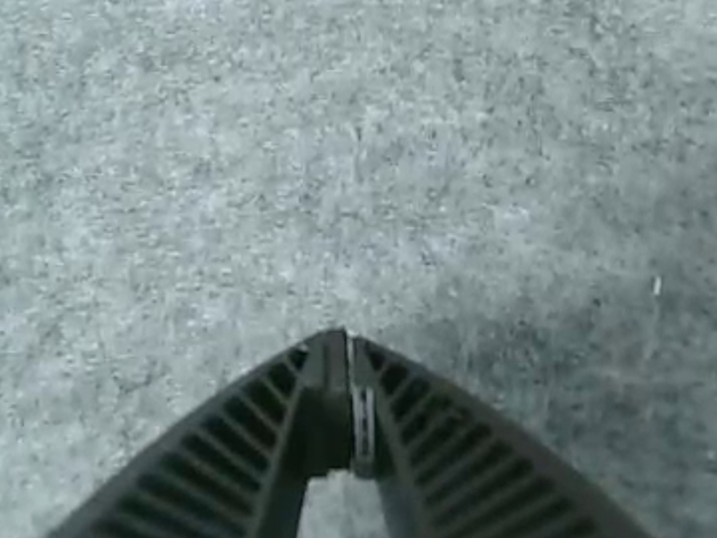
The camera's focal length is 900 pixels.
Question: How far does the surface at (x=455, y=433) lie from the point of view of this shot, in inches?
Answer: It's roughly 4 in from the lens.

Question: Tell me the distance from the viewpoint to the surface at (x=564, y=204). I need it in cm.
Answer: Looks like 19 cm.

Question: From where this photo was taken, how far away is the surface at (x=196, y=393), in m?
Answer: I'd say 0.18 m.

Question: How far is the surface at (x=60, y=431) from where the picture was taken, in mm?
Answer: The camera is 184 mm from the surface at (x=60, y=431).

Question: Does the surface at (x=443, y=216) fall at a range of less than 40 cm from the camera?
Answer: Yes

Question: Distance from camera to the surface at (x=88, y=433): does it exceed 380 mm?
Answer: No

